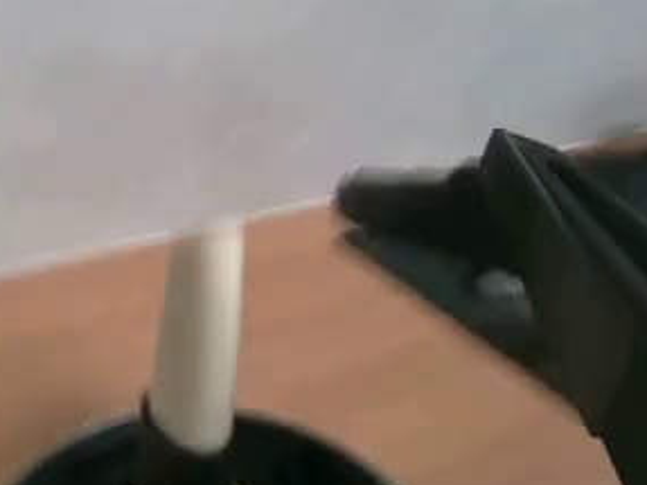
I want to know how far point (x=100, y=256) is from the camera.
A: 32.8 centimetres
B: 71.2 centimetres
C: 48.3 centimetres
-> B
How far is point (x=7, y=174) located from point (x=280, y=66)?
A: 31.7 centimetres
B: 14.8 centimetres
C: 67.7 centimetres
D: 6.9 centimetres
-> A
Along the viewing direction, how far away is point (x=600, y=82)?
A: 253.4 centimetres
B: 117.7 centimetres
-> B
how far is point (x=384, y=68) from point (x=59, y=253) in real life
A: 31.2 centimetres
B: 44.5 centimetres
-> B
